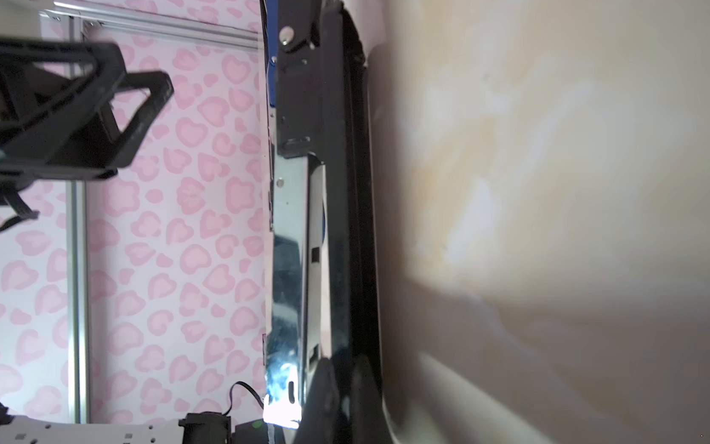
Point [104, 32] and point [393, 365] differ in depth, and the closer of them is point [393, 365].
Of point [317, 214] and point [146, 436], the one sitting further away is point [146, 436].
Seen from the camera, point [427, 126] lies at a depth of 8.6 centimeters.
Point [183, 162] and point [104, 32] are 31.7 centimeters apart.
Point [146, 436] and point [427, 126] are 50.7 centimeters apart.
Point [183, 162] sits 69.7 centimeters from the camera.
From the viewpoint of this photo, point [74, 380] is 60.1 centimeters away.
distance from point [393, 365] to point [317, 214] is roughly 6.4 centimeters
